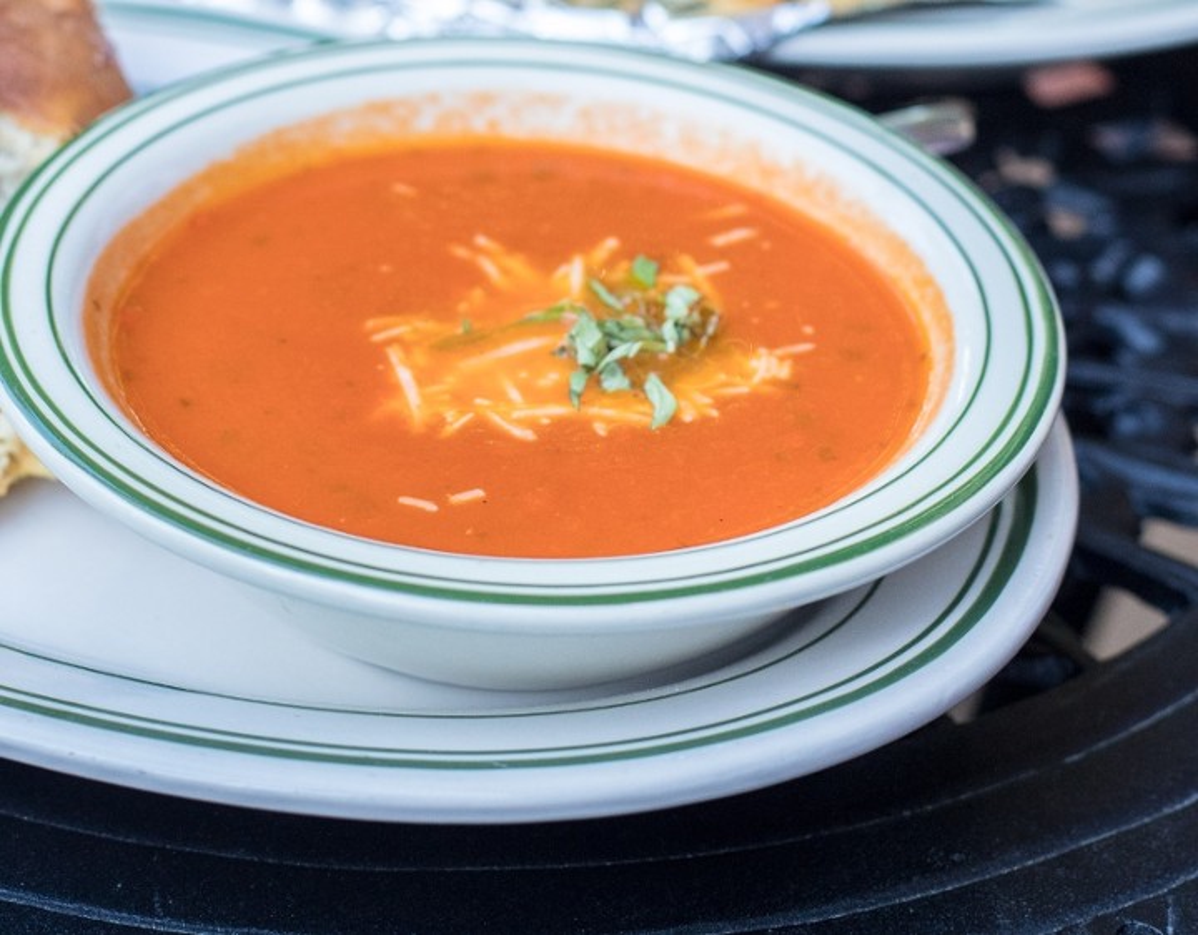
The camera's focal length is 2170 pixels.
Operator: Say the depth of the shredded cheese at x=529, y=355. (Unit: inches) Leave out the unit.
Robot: 16.3
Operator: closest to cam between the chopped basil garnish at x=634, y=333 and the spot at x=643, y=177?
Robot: chopped basil garnish at x=634, y=333
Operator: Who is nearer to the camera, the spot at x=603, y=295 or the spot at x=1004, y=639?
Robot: spot at x=1004, y=639
